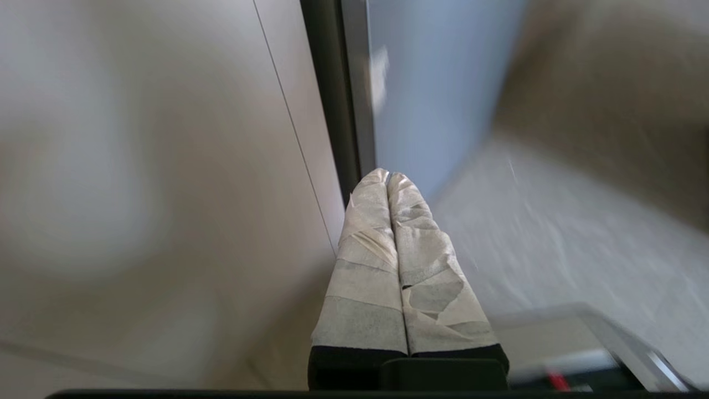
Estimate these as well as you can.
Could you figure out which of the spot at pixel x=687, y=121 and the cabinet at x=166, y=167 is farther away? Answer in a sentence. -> My answer is the spot at pixel x=687, y=121.
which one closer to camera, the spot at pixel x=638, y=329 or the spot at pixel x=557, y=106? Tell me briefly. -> the spot at pixel x=638, y=329
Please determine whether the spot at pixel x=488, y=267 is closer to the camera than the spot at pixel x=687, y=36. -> yes
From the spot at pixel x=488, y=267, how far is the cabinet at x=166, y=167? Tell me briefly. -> About 910 mm.
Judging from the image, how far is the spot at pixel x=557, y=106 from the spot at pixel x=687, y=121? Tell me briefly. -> ~426 mm
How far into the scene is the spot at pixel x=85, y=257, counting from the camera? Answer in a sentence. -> I'd estimate 425 mm.
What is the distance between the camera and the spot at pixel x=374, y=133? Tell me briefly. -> Close to 646 mm.
